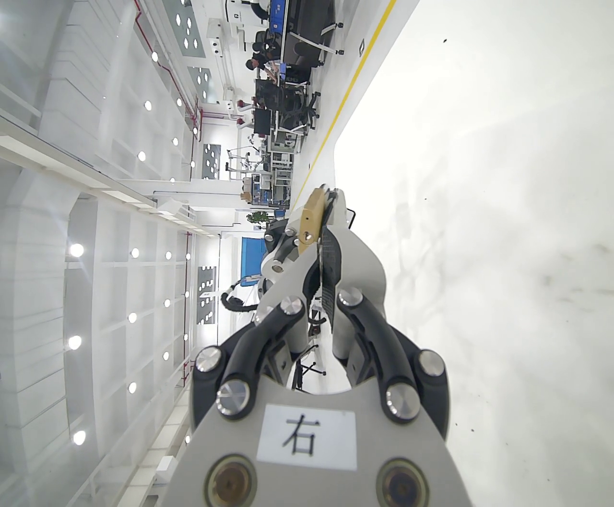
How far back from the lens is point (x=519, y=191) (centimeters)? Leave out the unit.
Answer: 18.3
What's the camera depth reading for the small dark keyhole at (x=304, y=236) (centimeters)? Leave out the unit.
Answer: 18.8
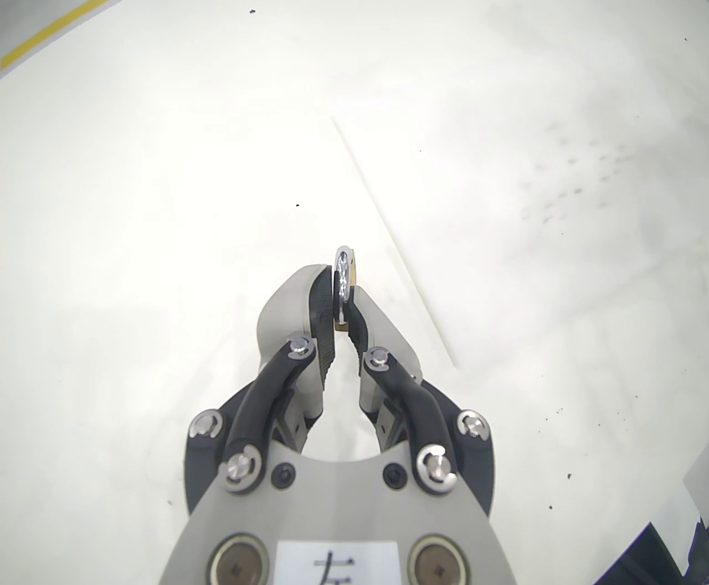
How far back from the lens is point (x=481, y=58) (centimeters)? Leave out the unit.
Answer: 19.7
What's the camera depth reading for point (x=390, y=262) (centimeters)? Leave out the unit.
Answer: 17.4
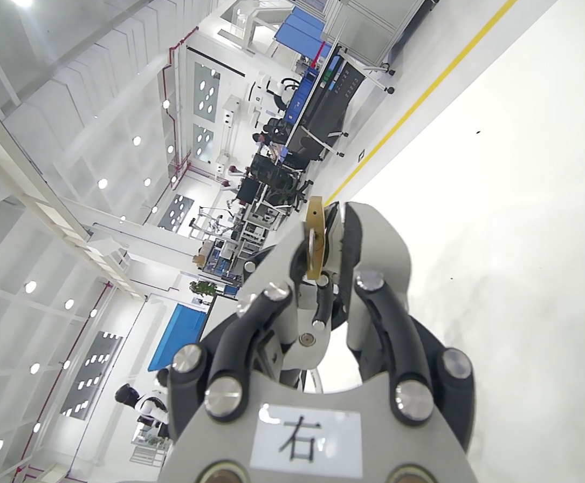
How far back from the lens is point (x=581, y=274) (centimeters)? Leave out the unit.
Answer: 17.2
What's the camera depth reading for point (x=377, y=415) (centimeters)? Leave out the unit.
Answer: 6.9
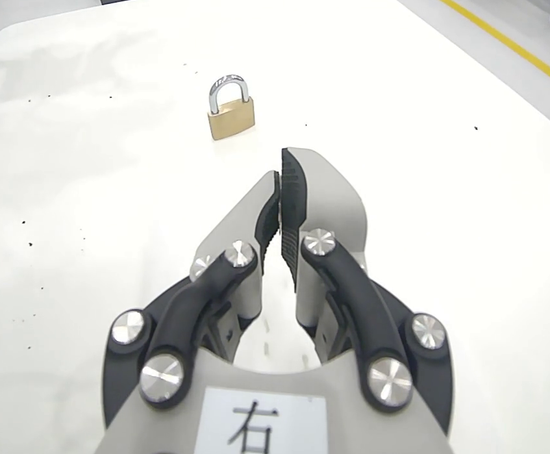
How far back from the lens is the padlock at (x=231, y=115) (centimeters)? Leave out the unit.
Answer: 27.5
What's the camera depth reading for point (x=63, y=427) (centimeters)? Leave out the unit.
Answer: 18.6
